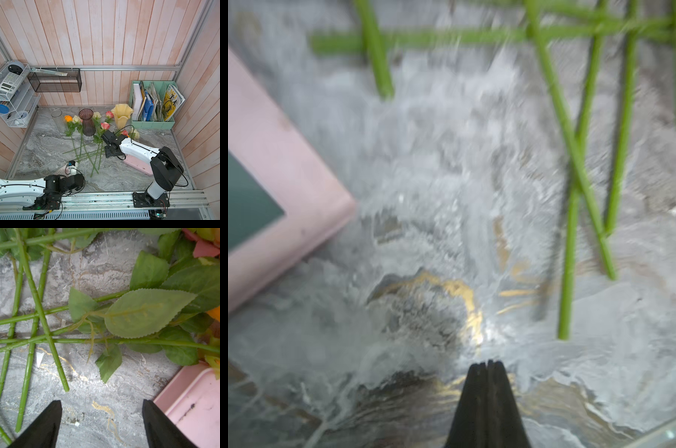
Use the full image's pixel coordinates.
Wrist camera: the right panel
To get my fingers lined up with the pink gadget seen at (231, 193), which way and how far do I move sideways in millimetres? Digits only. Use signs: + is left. +80
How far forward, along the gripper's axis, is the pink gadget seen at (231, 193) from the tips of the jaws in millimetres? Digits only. 13
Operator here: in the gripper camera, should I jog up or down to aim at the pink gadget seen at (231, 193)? up
